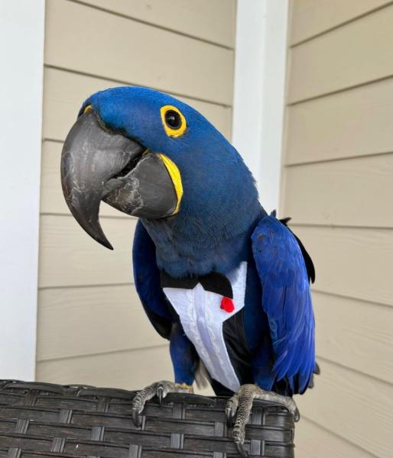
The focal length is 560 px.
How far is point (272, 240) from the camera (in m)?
0.461
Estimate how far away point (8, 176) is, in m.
0.585
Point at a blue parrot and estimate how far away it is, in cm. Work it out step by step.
Pixel: (196, 249)
Endpoints: (107, 90), (297, 417)
Size in pixels = sqrt((297 - 107)^2 + (417 - 90)^2) = 378 px
Physical size: about 31.0 cm
Depth = focal length * physical size / size in pixels = 560 * 31.0 / 378 = 45.9 cm
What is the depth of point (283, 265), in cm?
45.6
